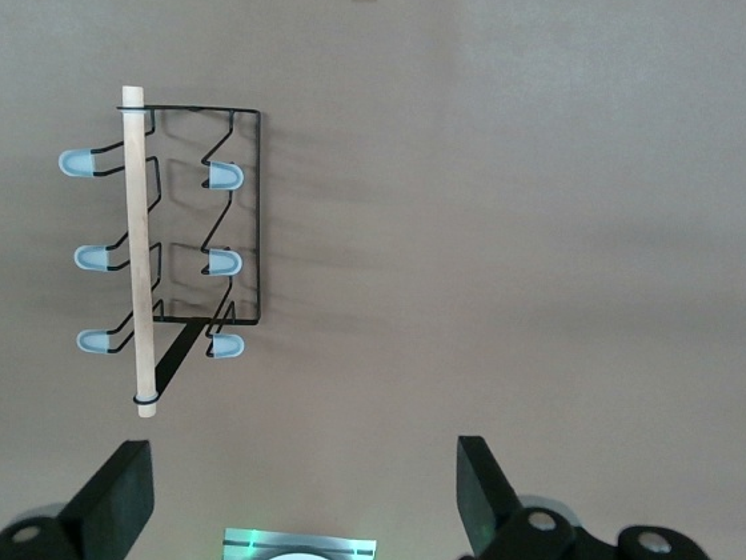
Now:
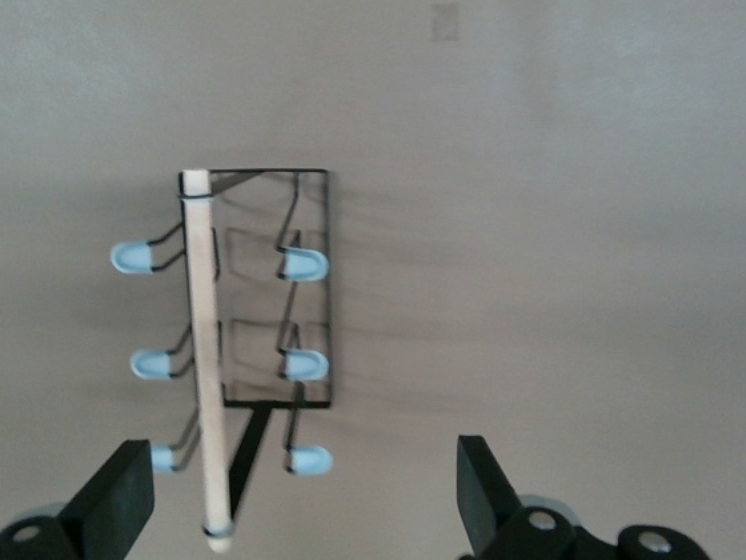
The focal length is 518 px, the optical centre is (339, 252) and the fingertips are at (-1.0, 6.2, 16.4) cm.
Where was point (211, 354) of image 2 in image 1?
[142, 245]
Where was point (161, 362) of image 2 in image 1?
[101, 255]
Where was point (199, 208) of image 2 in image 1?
[134, 118]
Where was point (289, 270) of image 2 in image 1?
[213, 180]
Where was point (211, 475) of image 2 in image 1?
[140, 349]
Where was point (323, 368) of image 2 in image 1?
[240, 266]
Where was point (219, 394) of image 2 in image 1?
[148, 284]
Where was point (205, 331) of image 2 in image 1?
[137, 223]
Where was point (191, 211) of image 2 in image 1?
[127, 121]
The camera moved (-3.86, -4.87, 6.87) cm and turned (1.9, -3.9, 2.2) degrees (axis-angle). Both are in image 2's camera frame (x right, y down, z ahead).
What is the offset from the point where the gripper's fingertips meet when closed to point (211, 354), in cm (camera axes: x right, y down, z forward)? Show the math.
Same point in image 1: (142, 245)
Lens distortion: small
Without the rotation = (142, 245) rotated by (-1.9, 3.9, -2.2) degrees = (182, 269)
Disparity in y = 269 - 354 = -85 px
Pixels from centre = 269 - 252 = 17 px
Depth = (focal length * move down - pixels from centre * move ahead) / disparity = (518 * (-4.87) - 17 * 6.87) / (-85) = (-2522.66 - 116.79) / (-85) = -2639.45 / (-85) = 31.1 cm
Right of the camera = (x - centre x) * depth / focal length = (211 - 339) * 31.1 / 518 = -7.7 cm
Down from the camera = (y - centre y) * depth / focal length = (354 - 252) * 31.1 / 518 = 6.1 cm
From the fingertips = (right, down, depth) - fingertips = (-7.7, 6.1, 31.1) - (-1.0, 6.2, 16.4) = (-6.7, -0.1, 14.7) cm
Would the fingertips close on that exact spot? no
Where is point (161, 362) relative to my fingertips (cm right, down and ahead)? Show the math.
Same point in image 1: (101, 255)
Lens distortion: small
Without the rotation = (101, 255) rotated by (-1.9, 3.9, -2.2) degrees = (143, 280)
Disparity in y = 280 - 362 = -82 px
Pixels from centre = 280 - 252 = 28 px
Depth = (focal length * move down - pixels from centre * move ahead) / disparity = (518 * (-4.87) - 28 * 6.87) / (-82) = (-2522.66 - 192.36) / (-82) = -2715.02 / (-82) = 33.1 cm
Right of the camera = (x - centre x) * depth / focal length = (161 - 339) * 33.1 / 518 = -11.4 cm
Down from the camera = (y - centre y) * depth / focal length = (362 - 252) * 33.1 / 518 = 7.0 cm
From the fingertips = (right, down, depth) - fingertips = (-11.4, 7.0, 33.1) - (-1.0, 6.2, 16.4) = (-10.4, 0.8, 16.7) cm
Would the fingertips close on that exact spot? no
